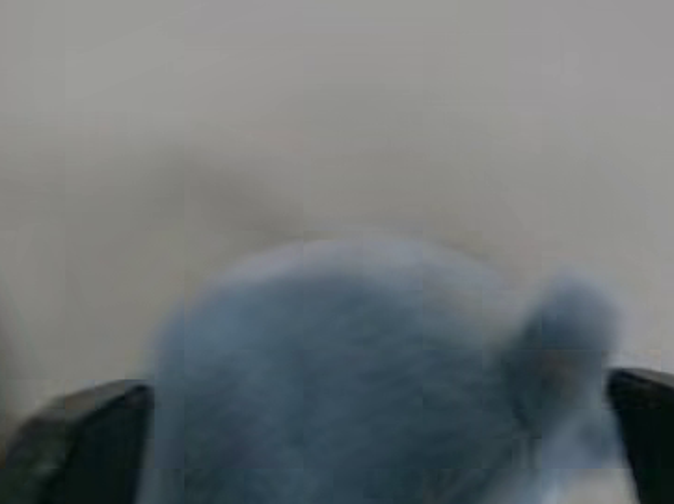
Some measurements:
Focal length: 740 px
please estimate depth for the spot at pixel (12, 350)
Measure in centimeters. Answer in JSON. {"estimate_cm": 17.1}
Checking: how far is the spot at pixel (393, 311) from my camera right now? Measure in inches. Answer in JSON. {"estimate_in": 4.3}
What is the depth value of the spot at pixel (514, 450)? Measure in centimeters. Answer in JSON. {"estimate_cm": 10.3}
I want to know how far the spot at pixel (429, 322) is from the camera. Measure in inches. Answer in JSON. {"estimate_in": 4.3}
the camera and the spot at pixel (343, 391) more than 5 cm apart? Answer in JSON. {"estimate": true}
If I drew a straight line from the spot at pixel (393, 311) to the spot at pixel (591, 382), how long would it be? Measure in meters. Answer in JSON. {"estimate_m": 0.034}
